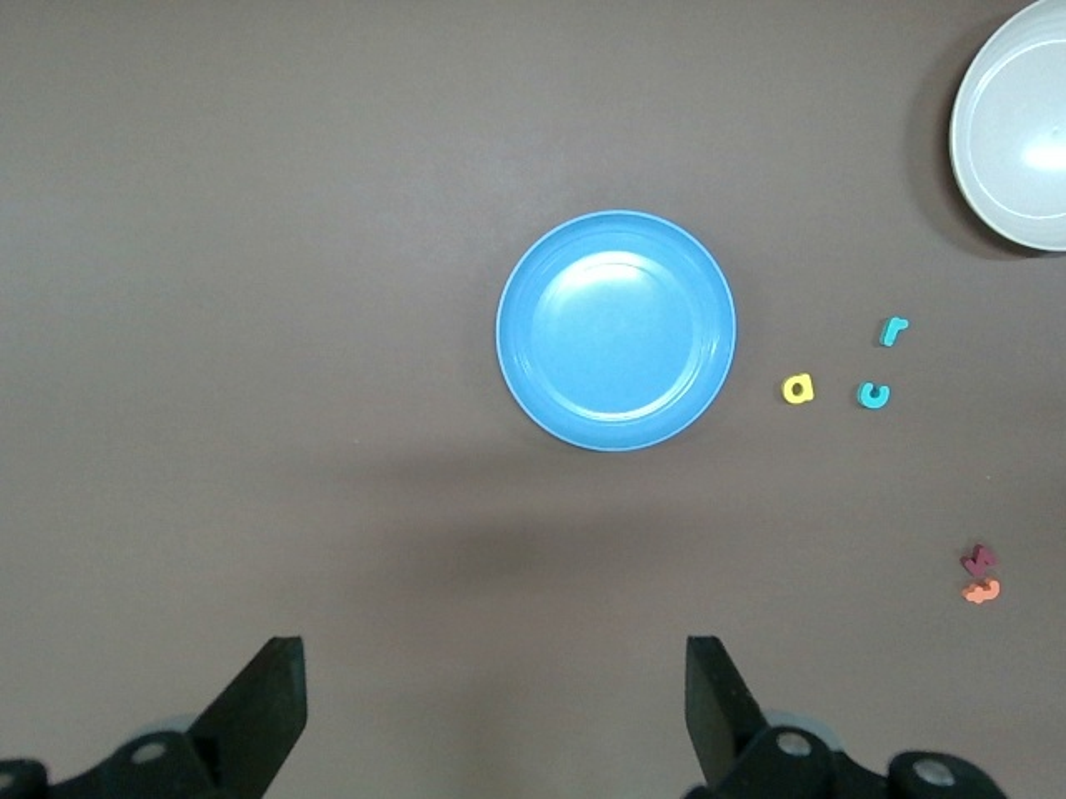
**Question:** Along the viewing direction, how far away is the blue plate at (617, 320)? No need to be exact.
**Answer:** Approx. 55 centimetres

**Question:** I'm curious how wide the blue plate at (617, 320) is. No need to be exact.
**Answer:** Approx. 20 centimetres

